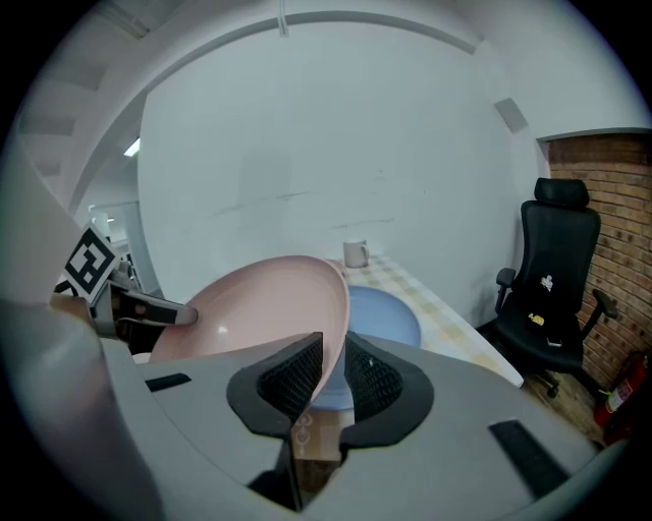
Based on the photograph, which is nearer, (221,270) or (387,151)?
(387,151)

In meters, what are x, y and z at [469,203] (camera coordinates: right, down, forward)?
(0.688, -0.282, 0.599)

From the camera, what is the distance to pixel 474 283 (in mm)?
722

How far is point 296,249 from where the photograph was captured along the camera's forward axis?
0.64 m

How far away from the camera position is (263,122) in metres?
0.48

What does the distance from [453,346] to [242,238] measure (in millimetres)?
760

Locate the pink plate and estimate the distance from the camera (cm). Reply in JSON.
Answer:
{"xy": [255, 311], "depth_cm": 17.5}

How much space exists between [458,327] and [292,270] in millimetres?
290

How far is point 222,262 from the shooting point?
2.116 ft

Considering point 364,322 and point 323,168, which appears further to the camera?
point 323,168

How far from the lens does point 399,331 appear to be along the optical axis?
218mm

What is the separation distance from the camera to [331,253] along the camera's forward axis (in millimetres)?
648

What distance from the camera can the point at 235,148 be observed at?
1.669 ft

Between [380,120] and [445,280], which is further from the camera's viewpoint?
[445,280]

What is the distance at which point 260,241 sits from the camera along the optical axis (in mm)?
626

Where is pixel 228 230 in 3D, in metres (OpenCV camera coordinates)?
(-0.463, -0.127, 0.607)

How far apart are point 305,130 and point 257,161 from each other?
230mm

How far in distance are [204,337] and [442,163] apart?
0.95 m
